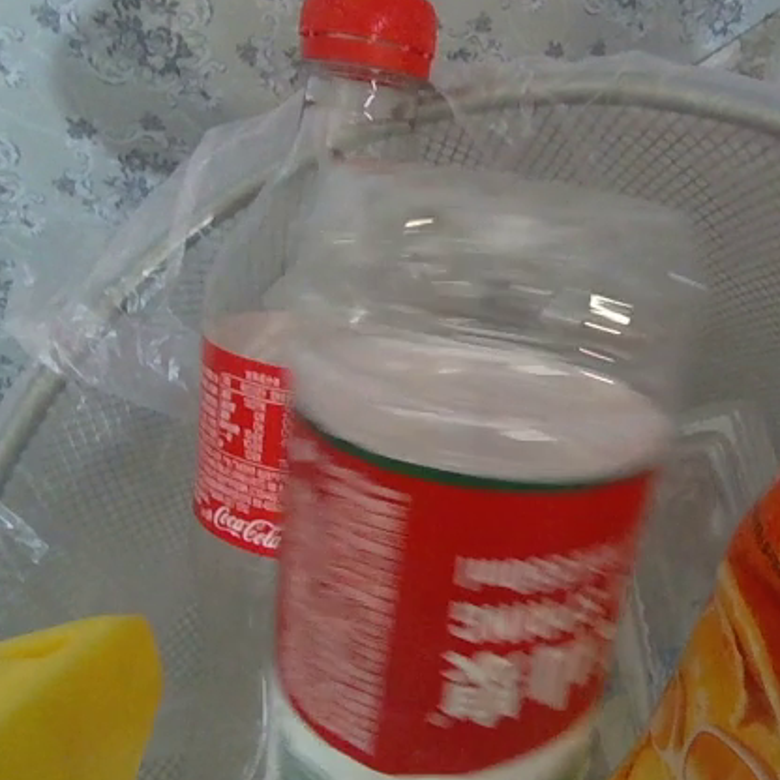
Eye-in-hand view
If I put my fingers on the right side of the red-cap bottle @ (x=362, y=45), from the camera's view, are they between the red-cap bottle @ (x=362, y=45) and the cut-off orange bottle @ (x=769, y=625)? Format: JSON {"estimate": "yes"}
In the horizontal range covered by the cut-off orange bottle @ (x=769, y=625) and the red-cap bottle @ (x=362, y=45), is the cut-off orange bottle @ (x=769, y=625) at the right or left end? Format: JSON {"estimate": "right"}
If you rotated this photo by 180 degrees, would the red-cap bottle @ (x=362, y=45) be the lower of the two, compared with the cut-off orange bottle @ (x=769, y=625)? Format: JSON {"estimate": "yes"}
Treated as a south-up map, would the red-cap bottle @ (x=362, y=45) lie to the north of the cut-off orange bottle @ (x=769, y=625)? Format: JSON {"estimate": "no"}
